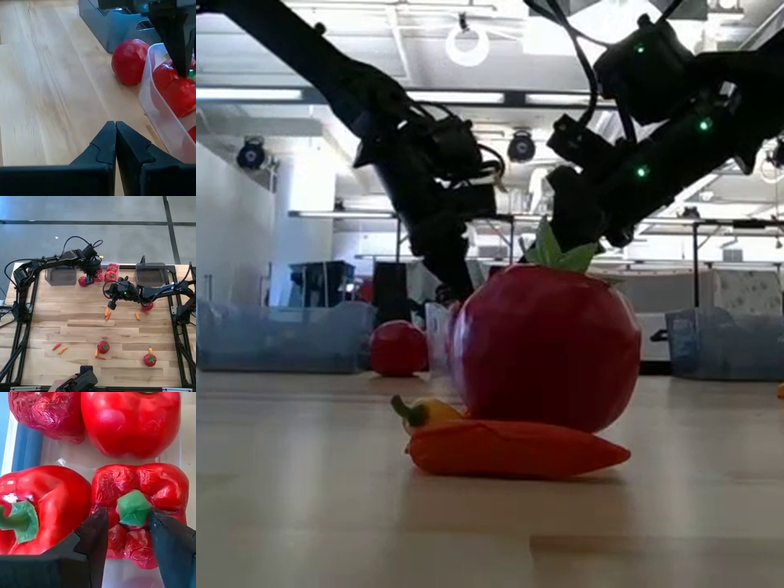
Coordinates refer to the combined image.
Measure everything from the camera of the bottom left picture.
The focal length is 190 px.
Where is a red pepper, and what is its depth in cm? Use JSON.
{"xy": [139, 509], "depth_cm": 10.3}
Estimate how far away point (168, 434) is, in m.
0.13
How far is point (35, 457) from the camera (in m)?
0.20
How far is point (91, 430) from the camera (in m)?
0.13
